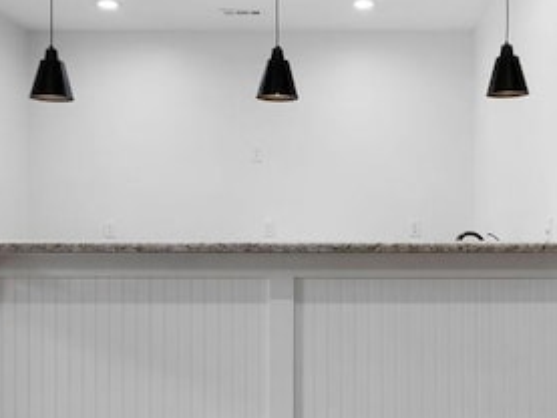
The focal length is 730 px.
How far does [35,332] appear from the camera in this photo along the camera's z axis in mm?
2643

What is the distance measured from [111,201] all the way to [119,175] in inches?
7.9

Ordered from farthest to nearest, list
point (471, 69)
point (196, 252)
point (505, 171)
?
point (471, 69), point (505, 171), point (196, 252)

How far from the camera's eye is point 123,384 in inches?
103

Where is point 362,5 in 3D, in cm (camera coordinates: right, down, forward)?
(55, -132, 467)

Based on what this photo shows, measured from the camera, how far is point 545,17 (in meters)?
3.23

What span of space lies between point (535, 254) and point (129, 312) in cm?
144

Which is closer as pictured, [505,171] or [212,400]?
[212,400]

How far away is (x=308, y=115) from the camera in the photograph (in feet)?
17.6

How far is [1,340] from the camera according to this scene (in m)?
2.65

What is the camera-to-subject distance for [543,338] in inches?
98.4

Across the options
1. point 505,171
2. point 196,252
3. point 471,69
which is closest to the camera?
point 196,252

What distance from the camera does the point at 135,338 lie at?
261 centimetres

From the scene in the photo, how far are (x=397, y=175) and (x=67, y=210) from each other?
2.44m

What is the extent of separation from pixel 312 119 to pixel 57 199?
1.97 meters

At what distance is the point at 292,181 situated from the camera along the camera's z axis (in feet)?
17.6

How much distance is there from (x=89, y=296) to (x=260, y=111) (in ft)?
9.79

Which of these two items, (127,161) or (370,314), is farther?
(127,161)

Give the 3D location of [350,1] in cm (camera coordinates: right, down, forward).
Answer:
(47, -133, 462)

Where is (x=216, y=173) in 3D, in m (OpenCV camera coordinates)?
(-0.45, -0.26, 5.43)

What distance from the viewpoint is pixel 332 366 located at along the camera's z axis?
2564 millimetres

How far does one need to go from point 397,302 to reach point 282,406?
1.79 feet

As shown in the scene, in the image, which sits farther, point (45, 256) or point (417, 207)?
point (417, 207)
